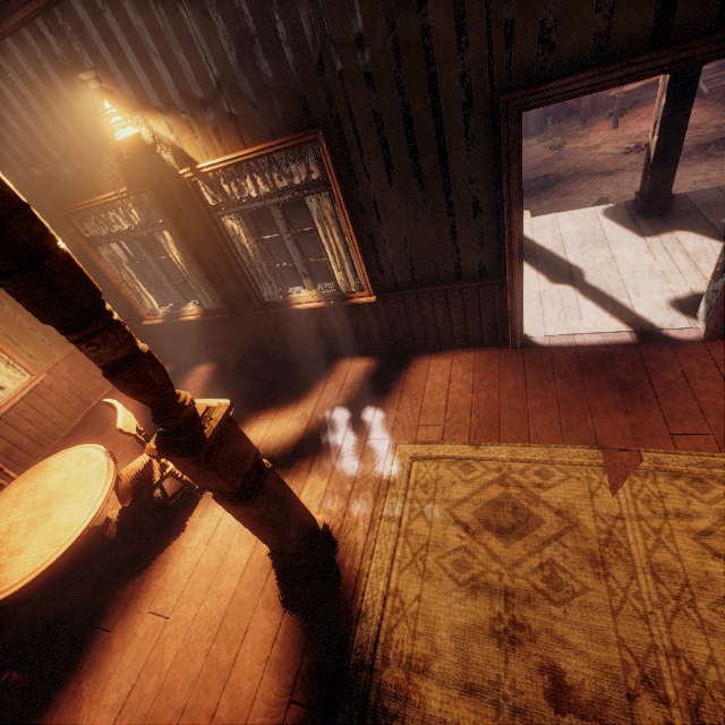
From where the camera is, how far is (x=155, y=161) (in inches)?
140

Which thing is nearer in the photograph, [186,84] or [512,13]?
[512,13]

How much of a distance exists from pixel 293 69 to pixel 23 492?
4298mm

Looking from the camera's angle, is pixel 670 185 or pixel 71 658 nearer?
pixel 71 658

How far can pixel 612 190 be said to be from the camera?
777cm

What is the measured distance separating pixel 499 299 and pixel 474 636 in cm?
277

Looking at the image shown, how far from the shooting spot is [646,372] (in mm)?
3256

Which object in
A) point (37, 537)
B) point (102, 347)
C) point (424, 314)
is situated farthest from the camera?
point (424, 314)

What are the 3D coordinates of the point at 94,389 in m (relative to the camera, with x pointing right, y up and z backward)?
(-4.16, -0.41, -5.62)

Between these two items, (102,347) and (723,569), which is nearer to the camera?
(102,347)

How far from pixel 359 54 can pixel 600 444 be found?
3452 millimetres

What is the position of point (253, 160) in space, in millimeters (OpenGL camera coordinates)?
(-975, 1804, -3234)

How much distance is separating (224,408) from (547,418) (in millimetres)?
2698

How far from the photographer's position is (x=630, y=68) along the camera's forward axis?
222 centimetres

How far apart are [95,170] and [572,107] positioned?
13686mm

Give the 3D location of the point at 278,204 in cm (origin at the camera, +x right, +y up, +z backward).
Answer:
(-83, 155, -355)

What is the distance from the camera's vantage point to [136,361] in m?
1.59

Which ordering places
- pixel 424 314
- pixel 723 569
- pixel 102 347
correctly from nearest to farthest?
pixel 102 347, pixel 723 569, pixel 424 314

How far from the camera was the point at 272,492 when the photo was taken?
2.37 meters

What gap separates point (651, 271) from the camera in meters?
4.15

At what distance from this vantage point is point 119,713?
8.27ft

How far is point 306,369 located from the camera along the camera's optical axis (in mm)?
4723

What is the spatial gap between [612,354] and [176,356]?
5.86m
